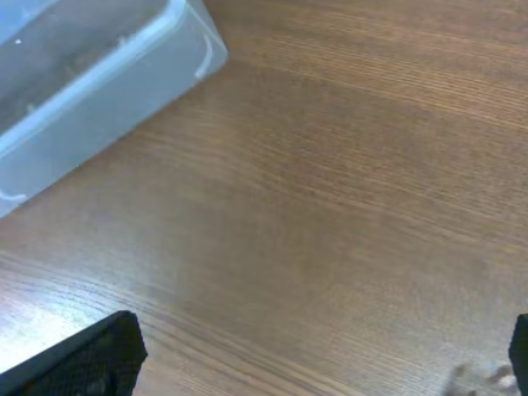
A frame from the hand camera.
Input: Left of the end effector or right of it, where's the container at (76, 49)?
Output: Left
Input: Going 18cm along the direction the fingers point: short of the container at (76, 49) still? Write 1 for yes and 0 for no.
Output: 1
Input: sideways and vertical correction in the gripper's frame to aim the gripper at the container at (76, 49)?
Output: Left: 25.0cm, then up: 3.9cm
